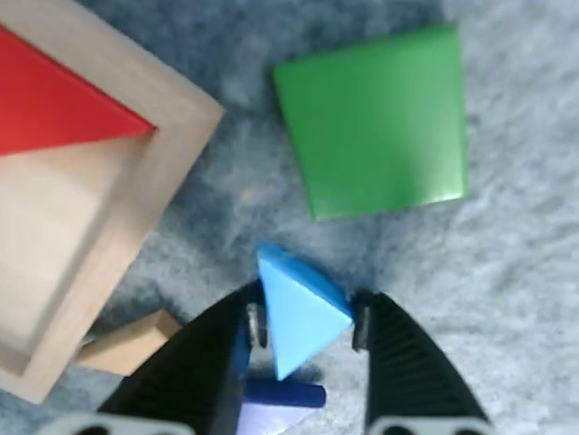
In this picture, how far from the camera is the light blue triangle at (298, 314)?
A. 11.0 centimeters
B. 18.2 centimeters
A

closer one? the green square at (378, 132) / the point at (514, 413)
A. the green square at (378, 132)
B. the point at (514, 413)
A

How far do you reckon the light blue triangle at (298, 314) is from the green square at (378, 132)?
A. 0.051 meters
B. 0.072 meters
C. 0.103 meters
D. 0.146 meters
A

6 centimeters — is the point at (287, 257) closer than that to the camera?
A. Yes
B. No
B

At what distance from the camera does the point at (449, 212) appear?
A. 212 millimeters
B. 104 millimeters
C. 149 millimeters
B

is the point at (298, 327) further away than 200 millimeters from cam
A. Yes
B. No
B

